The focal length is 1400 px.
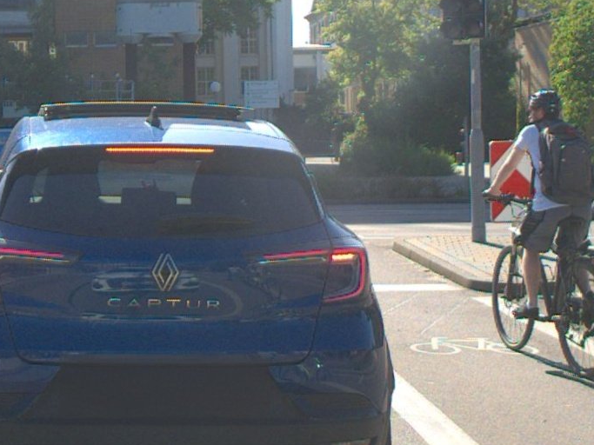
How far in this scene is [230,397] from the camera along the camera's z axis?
4952mm

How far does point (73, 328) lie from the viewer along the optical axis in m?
4.83

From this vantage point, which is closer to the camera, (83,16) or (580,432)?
(580,432)

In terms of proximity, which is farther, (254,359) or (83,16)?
(83,16)

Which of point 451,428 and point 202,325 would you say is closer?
point 202,325

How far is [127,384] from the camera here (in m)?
4.84

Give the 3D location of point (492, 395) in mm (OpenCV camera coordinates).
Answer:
(1116, 948, 8350)

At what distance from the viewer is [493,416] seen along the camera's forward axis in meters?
7.78

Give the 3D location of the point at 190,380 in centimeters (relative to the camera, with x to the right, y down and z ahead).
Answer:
(-38, 53, 500)

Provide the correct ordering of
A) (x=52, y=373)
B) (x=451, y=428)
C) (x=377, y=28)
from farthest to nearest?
(x=377, y=28) → (x=451, y=428) → (x=52, y=373)

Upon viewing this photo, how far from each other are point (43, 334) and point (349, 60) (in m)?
75.8

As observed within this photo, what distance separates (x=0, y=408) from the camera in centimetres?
474

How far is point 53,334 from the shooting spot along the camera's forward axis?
4.86 m

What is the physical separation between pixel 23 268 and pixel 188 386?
0.70 meters

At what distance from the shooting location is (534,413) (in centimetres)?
783

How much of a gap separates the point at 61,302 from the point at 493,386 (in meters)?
4.38

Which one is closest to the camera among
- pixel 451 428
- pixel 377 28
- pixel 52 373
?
pixel 52 373

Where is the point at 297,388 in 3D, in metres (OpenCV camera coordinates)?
(0.00, 0.54, 4.92)

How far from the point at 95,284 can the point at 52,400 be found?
411 millimetres

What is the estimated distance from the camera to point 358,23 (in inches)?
3011

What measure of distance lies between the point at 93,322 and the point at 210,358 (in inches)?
16.5

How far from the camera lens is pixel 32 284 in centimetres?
488

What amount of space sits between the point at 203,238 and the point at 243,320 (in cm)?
32
